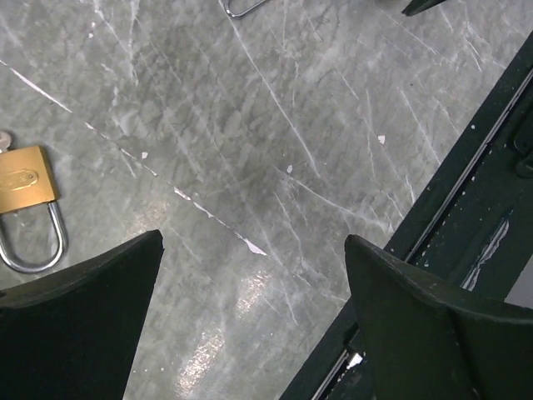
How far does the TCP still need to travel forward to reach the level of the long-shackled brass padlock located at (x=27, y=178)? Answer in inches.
4.4
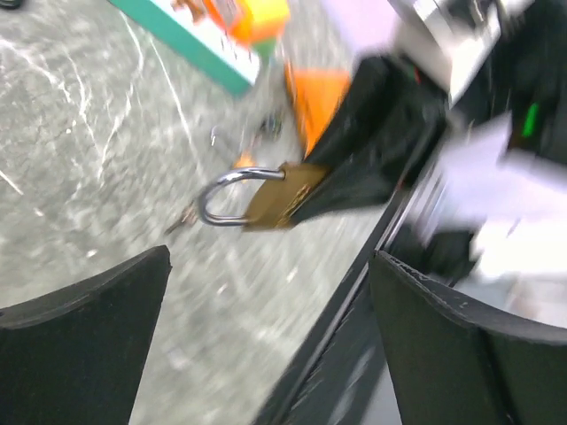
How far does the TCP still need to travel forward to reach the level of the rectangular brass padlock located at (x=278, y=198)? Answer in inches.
3.3
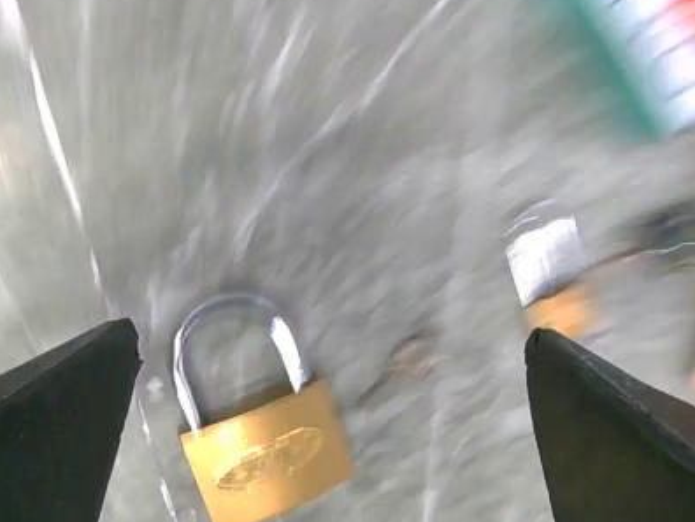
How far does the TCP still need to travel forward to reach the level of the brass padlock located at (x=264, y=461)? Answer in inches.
1.6
